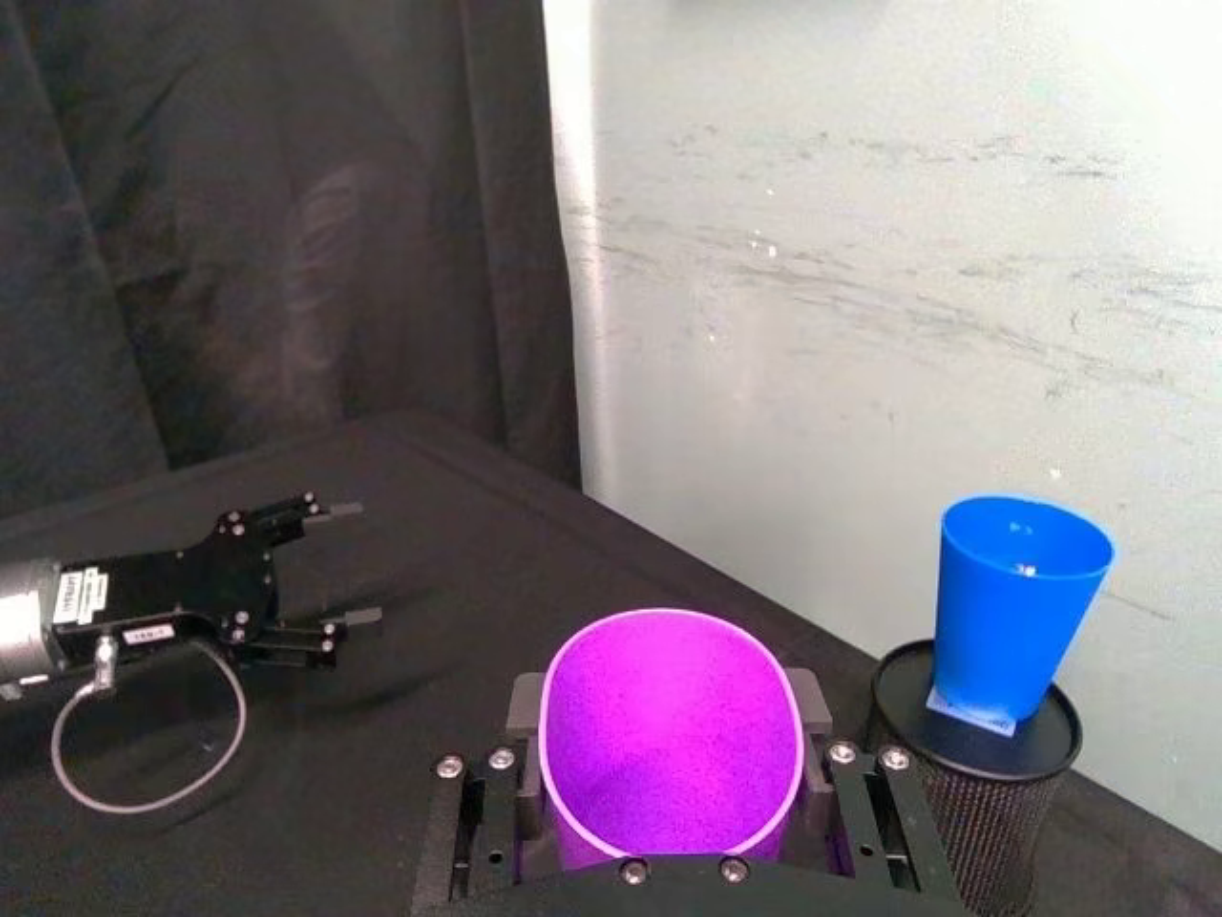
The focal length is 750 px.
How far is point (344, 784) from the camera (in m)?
0.413
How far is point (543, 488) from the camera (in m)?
0.720
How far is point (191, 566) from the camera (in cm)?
39.2
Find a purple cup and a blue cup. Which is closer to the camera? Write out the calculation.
Purple cup: pixel (669, 717), depth ≈ 16.8 cm
Blue cup: pixel (990, 648), depth ≈ 30.1 cm
Comparison: 16.8 < 30.1
Answer: purple cup
